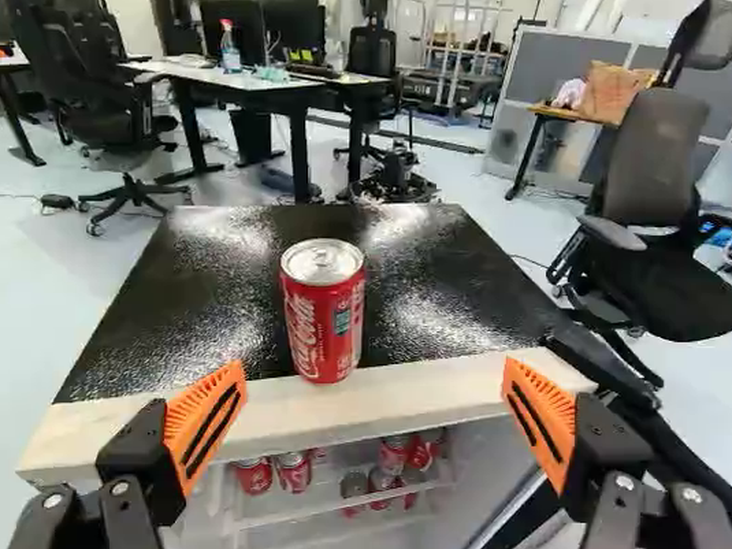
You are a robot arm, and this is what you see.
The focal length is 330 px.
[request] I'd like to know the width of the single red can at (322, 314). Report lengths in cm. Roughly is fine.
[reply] 6 centimeters
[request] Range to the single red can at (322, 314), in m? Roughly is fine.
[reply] 0.22 meters
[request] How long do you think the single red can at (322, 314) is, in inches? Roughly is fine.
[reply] 4 inches
